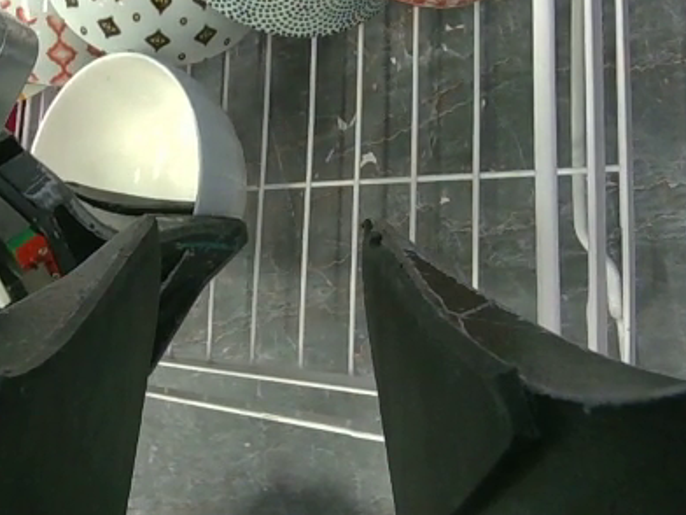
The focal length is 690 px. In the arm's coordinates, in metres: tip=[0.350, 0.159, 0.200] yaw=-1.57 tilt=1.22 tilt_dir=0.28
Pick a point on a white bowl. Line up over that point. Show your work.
White bowl: at (133, 128)
Where the gripper would land: (518, 285)
Offset right in the image ≈ -0.147 m
Offset up in the image ≈ 0.075 m
Image right, in the arm's axes = (cos(yaw), sin(yaw)) = (cos(-1.57), sin(-1.57)) = (0.001, -1.000)
Image up, in the arm's axes = (-sin(yaw), cos(yaw)) = (1.000, 0.001)
Move = offset right × image right + offset up × image up = -0.147 × (0.001, -1.000) + 0.075 × (1.000, 0.001) = (0.075, 0.147) m
Goal = tip + move = (0.350, 0.159) + (0.075, 0.147) = (0.425, 0.306) m
Distance to move = √(0.075² + 0.147²) = 0.165 m
Already lined up (within 0.02 m)? 0.165 ≥ 0.02, so no
